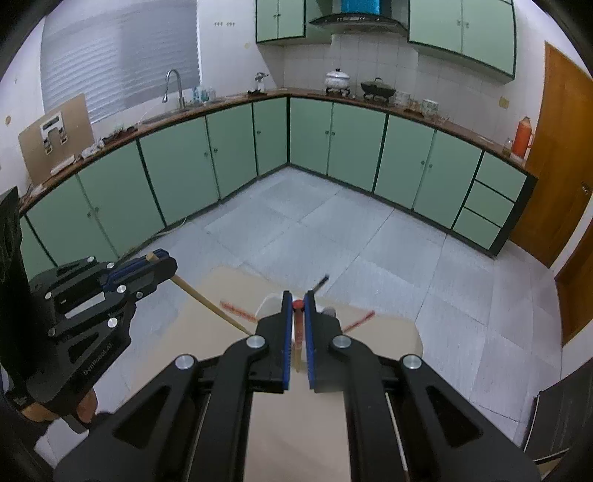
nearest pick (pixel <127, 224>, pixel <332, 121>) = pixel <127, 224>
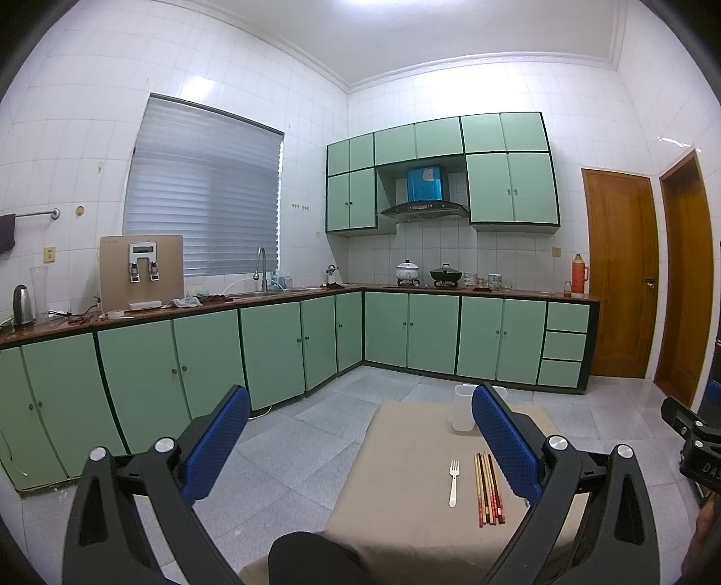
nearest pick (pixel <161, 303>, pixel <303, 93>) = pixel <161, 303>
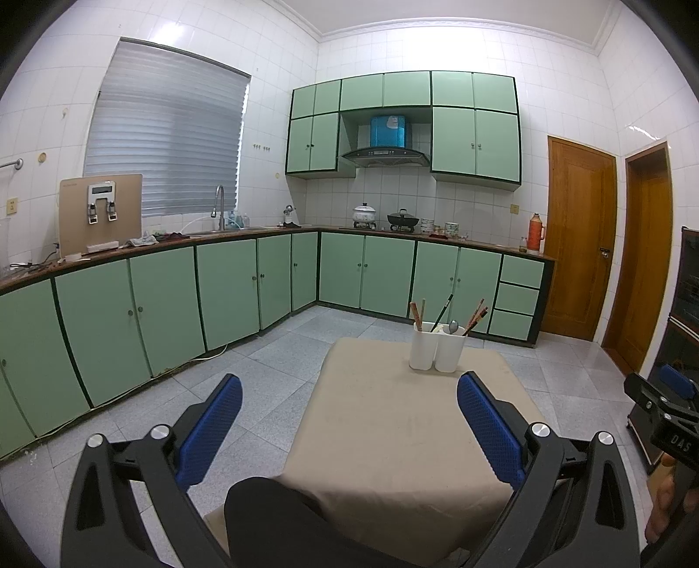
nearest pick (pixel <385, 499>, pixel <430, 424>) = pixel <385, 499>
